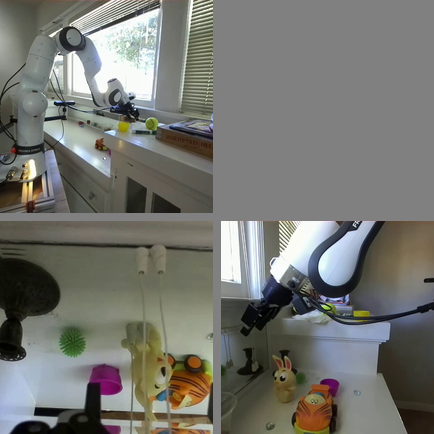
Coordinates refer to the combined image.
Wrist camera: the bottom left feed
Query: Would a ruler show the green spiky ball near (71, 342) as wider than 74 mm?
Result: No.
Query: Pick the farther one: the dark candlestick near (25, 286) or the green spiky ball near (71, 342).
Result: The green spiky ball.
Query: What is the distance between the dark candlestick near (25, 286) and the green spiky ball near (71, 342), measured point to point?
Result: 106 mm.
